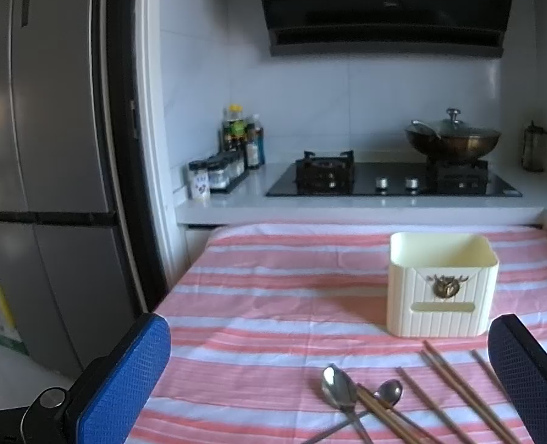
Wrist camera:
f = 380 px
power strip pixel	no power strip in this image
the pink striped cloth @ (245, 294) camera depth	70.0 centimeters
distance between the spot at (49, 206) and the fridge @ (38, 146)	20.1 centimeters
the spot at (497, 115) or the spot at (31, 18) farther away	the spot at (497, 115)
